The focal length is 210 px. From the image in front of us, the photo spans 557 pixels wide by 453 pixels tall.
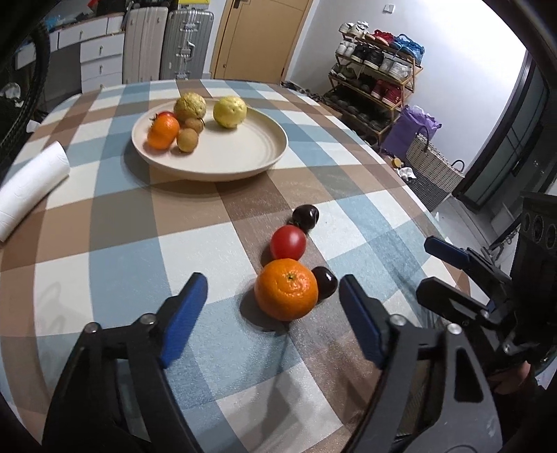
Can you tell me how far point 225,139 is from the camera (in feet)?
0.99

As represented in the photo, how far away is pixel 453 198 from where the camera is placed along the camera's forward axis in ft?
5.94

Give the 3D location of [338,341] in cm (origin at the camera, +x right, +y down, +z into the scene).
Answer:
(5.8, 10.6, 15.7)

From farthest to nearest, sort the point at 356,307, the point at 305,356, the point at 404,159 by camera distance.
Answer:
the point at 404,159 > the point at 305,356 > the point at 356,307

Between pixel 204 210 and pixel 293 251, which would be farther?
pixel 204 210

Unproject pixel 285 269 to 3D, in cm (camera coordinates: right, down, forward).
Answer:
(0.9, 3.5, 14.6)

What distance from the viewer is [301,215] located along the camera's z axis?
0.726ft

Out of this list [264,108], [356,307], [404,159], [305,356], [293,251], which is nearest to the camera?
[356,307]

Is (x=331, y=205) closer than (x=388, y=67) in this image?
Yes

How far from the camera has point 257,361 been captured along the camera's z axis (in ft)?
0.43

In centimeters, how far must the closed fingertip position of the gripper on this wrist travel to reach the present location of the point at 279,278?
1.3

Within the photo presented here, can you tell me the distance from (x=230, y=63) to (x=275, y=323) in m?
2.78

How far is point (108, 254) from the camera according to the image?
147mm

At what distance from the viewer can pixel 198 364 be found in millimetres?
117

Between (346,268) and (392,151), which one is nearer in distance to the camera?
(346,268)

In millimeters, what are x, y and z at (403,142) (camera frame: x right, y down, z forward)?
(948, -556, 1267)

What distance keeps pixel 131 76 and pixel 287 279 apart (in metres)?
2.00

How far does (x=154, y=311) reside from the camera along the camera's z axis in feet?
0.43

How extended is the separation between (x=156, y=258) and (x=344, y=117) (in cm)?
197.0

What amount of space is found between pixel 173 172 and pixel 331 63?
2.56m

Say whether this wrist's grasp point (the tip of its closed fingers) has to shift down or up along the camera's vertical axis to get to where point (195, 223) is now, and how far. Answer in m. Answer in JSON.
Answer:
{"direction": "up", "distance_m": 0.031}

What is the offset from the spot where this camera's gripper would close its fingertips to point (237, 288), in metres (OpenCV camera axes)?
(-0.028, 0.022, 0.037)

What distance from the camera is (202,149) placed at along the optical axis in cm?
27.1

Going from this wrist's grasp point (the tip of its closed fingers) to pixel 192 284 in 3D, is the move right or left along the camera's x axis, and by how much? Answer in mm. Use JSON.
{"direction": "left", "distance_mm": 38}

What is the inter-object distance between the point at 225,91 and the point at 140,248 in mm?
470

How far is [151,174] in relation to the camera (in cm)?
22.0

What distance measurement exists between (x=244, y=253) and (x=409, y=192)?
1.273 feet
